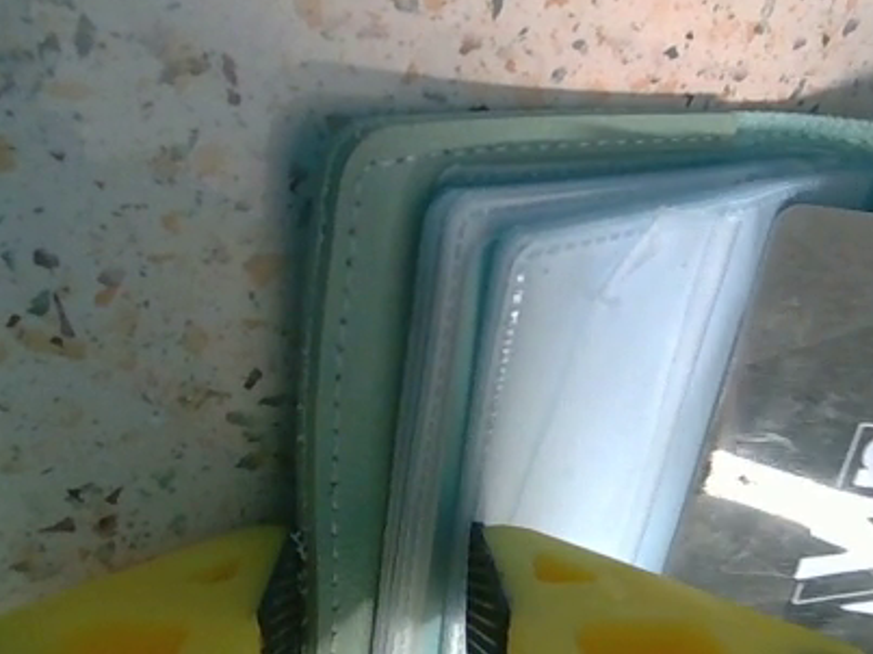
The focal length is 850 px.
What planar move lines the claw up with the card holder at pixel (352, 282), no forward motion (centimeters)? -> Shift 0.3 centimetres to the left and 3.5 centimetres up.
